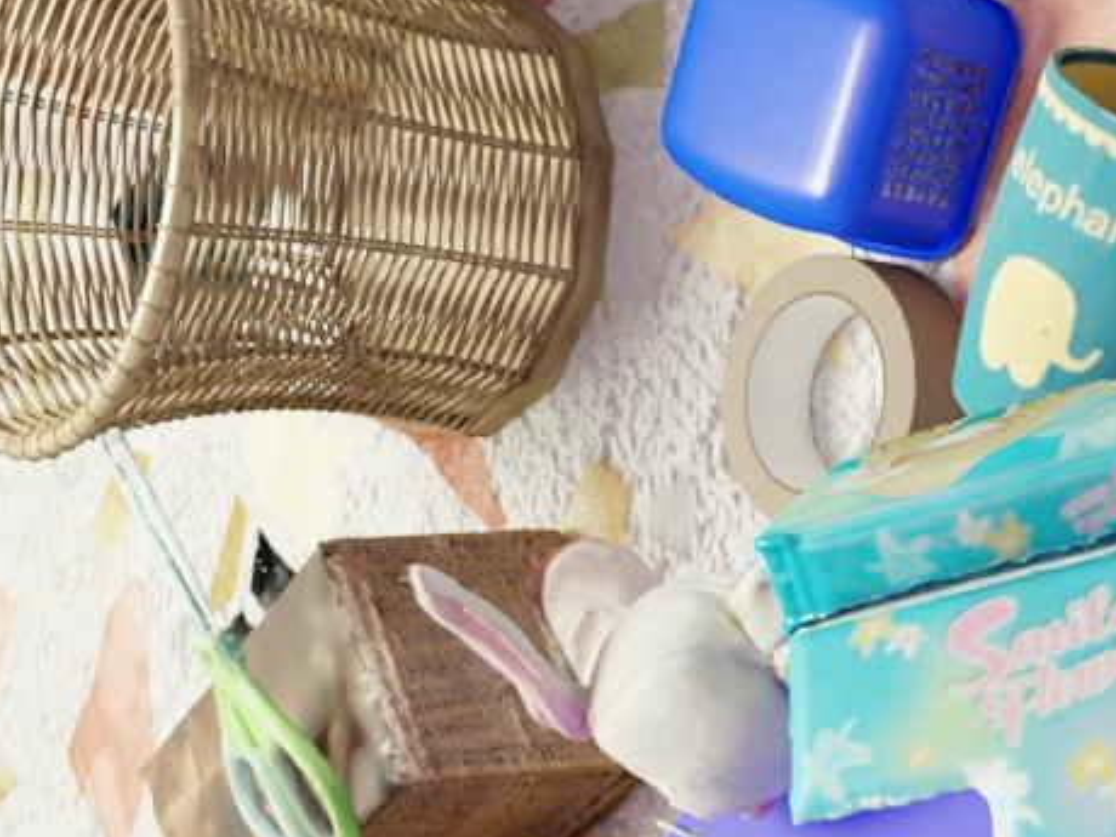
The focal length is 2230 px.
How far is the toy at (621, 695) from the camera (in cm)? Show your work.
Endpoints: (407, 582), (786, 658)
Actual span: about 12.3 cm
Span in the image = sqrt((786 - 407)^2 + (658 - 582)^2) = 387 px
Depth = focal length * actual span / span in the image = 2230 * 12.3 / 387 = 70.9 cm
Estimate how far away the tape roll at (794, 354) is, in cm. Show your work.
Endpoints: (789, 263), (789, 503)
Actual span: about 8.1 cm
Span in the image = 503 - 263 = 240 px
Depth = focal length * actual span / span in the image = 2230 * 8.1 / 240 = 75.3 cm
